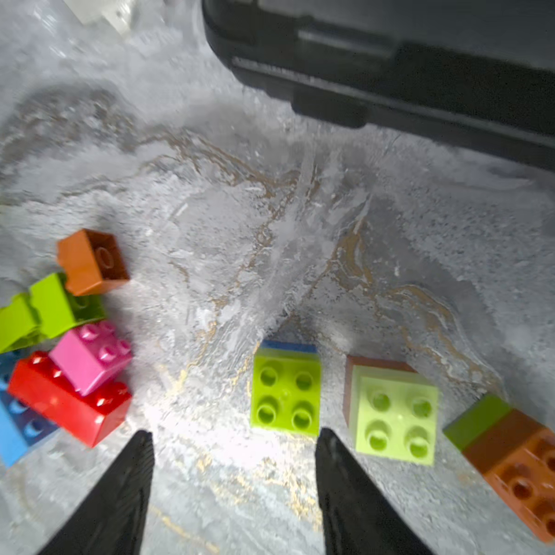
[request] In which direction, right or left, would the magenta brick at 90,355 travel across the frame if it were taken away from the middle?
[reply] left
[request] Which way should the wrist camera pan, right or left, to push the blue brick at 16,428 out of the image soonest?
[reply] right
[request] For a person standing where the camera is and facing the same way, which hand, left or right, is farther from the blue brick at 16,428?
[reply] right
